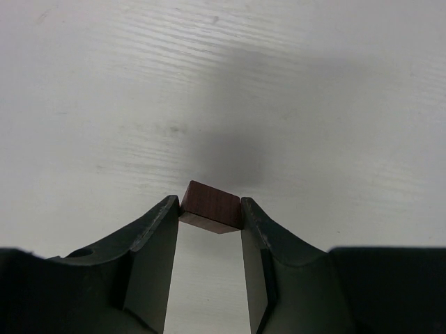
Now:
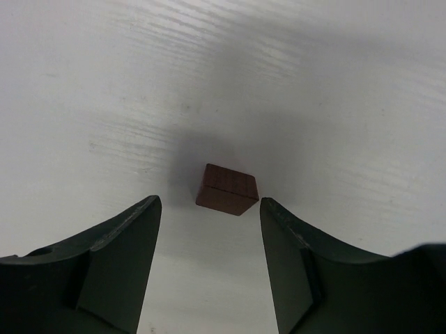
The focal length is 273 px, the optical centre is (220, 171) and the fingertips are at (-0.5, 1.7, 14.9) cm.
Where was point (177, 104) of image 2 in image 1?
[166, 127]
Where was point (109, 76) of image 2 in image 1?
[110, 110]
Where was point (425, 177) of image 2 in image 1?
[386, 172]
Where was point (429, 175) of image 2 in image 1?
[389, 170]
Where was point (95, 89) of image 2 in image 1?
[99, 121]
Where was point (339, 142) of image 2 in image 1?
[306, 149]
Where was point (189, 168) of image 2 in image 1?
[180, 181]
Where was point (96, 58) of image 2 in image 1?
[98, 97]
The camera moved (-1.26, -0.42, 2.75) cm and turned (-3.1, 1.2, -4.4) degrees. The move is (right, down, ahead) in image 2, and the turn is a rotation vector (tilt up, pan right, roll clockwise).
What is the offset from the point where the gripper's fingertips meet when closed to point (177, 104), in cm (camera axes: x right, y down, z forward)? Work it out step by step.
Match in image 1: (166, 127)
Lens distortion: small
Without the rotation = (166, 127) rotated by (3.1, -1.2, 4.4) degrees = (164, 107)
Disparity in x = 164 - 177 = -13 px
Pixels from centre = 164 - 220 = -56 px
Depth = (focal length * move right - pixels from centre * move ahead) / disparity = (273 * (-1.26) - (-56) * 2.75) / (-13) = (-343.98 - (-154)) / (-13) = -189.98 / (-13) = 14.6 cm
Right of the camera = (x - centre x) * depth / focal length = (177 - 220) * 14.6 / 273 = -2.3 cm
Down from the camera = (y - centre y) * depth / focal length = (104 - 171) * 14.6 / 273 = -3.6 cm
Offset = (right, down, depth) - fingertips = (-2.3, -3.6, 14.6) - (-0.5, 1.7, 14.9) = (-1.8, -5.3, -0.3) cm
Between the fingers? no
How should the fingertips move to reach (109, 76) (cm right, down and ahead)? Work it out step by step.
Match in image 1: (110, 110)
Lens distortion: small
Without the rotation = (110, 110) rotated by (3.1, -1.2, 4.4) degrees = (107, 85)
Disparity in y = 85 - 76 = 9 px, too small to triangulate
Estimated depth ~ 14.1 cm
Right of the camera = (x - centre x) * depth / focal length = (109 - 220) * 14.1 / 273 = -5.7 cm
Down from the camera = (y - centre y) * depth / focal length = (76 - 171) * 14.1 / 273 = -4.9 cm
Offset = (right, down, depth) - fingertips = (-5.7, -4.9, 14.1) - (-0.5, 1.7, 14.9) = (-5.2, -6.6, -0.8) cm
Between the fingers? no
